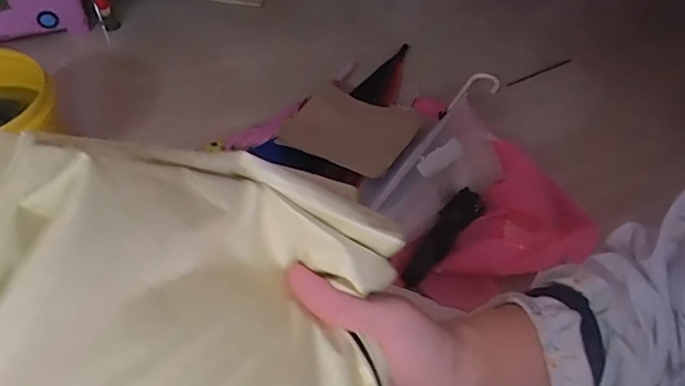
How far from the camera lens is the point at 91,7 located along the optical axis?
4.253 ft

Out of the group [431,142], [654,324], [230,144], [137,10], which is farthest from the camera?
[137,10]

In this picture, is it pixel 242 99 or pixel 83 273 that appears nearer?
pixel 83 273

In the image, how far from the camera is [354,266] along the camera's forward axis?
0.723 feet

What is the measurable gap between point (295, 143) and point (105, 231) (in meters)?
0.998

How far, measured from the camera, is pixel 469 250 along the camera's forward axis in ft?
3.108

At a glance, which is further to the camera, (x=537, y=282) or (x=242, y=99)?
(x=242, y=99)

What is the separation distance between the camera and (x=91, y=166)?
14.8 cm

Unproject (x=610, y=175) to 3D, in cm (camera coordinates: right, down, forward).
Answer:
(68.0, -4.5, 125.6)

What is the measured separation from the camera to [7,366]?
13.6 centimetres

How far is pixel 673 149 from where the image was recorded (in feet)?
4.006

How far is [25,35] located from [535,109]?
1307 mm

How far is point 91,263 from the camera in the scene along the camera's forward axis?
0.153 m

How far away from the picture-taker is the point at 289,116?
112.5cm

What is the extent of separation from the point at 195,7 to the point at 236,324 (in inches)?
55.83

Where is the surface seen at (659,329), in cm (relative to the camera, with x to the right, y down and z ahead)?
(20.3, 8.8, 31.8)

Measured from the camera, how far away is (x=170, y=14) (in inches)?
55.47

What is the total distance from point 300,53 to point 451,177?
66.5 centimetres

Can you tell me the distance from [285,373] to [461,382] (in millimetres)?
110

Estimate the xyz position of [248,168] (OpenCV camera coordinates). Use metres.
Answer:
(-0.041, -0.011, 0.214)

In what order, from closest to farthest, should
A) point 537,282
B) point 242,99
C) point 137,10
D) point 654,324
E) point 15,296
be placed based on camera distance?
point 15,296 < point 654,324 < point 537,282 < point 137,10 < point 242,99

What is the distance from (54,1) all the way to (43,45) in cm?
11.8
